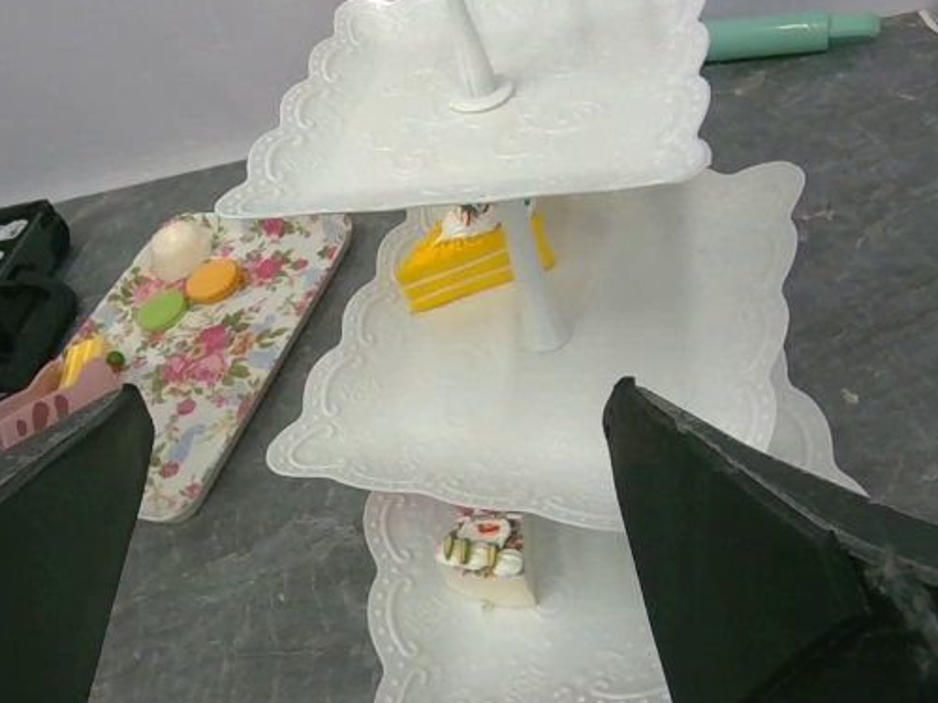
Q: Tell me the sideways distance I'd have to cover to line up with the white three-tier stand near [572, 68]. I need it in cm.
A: Right: 6.5 centimetres.
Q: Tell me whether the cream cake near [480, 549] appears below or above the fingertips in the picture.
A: Below.
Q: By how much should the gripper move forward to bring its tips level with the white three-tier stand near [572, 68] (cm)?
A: 15.8 centimetres.
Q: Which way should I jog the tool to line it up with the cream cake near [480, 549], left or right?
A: Right.
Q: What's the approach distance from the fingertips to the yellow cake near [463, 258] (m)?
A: 0.180 metres.
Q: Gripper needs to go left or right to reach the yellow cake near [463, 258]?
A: Right.
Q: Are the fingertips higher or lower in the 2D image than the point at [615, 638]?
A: Higher.
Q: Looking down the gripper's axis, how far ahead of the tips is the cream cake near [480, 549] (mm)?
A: 79 millimetres.
